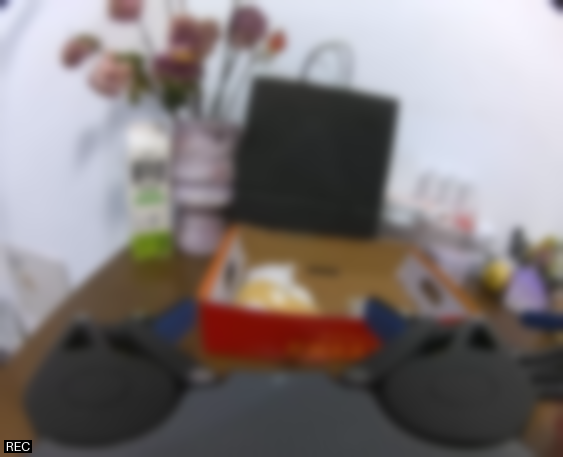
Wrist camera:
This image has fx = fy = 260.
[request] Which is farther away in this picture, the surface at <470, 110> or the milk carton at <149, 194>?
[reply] The surface at <470, 110>, by depth.
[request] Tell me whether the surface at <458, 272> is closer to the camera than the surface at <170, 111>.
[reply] no
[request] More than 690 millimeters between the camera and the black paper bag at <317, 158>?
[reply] no
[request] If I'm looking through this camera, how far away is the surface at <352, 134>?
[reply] 399 millimeters from the camera.
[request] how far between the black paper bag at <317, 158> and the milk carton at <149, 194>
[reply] They're about 280 millimeters apart.
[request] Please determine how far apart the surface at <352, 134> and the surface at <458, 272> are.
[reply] Estimated: 364 millimeters.
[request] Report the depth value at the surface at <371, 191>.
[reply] Close to 425 millimeters.
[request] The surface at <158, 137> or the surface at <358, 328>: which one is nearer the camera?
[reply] Going with the surface at <358, 328>.
